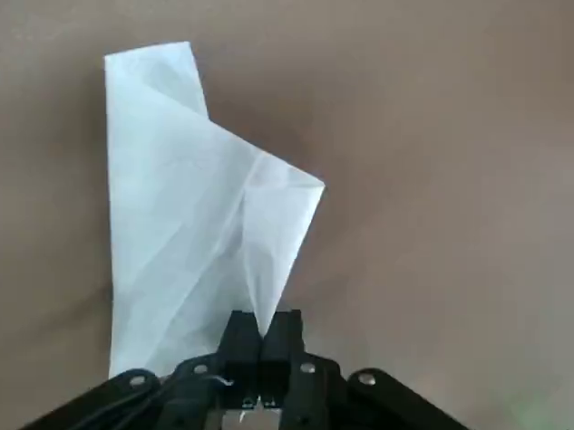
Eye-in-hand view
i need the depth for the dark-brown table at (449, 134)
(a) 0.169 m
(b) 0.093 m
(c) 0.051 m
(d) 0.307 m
a
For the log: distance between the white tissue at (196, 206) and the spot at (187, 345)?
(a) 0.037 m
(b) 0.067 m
b
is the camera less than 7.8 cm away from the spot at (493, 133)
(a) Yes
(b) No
b
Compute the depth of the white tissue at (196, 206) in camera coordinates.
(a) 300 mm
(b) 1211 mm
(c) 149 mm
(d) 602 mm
c
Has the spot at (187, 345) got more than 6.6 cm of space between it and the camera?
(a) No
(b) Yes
b
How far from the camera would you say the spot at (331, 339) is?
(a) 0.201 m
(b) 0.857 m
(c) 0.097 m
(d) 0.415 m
a
